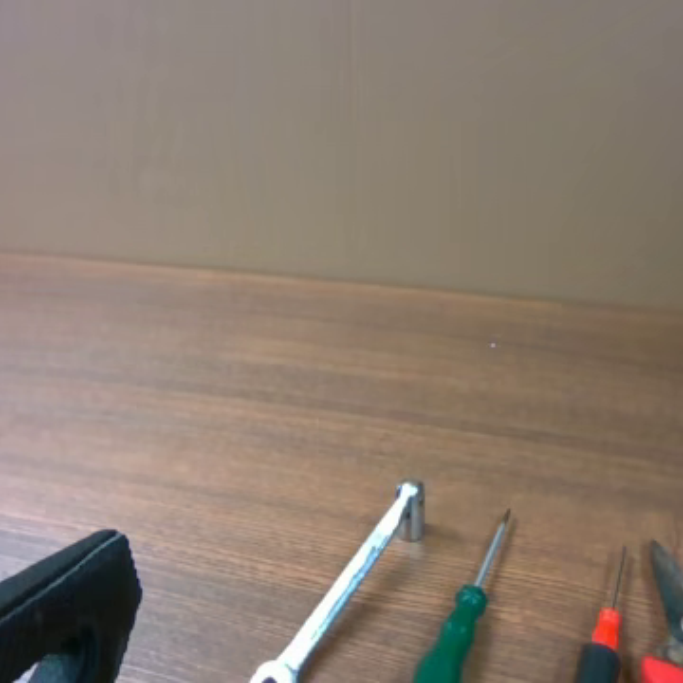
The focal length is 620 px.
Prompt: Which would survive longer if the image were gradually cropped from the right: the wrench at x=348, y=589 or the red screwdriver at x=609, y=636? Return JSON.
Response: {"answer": "the wrench"}

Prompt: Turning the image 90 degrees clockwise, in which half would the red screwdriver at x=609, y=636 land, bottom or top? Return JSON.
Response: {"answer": "bottom"}

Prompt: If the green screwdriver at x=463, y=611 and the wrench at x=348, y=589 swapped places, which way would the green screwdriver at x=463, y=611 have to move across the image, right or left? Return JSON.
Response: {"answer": "left"}

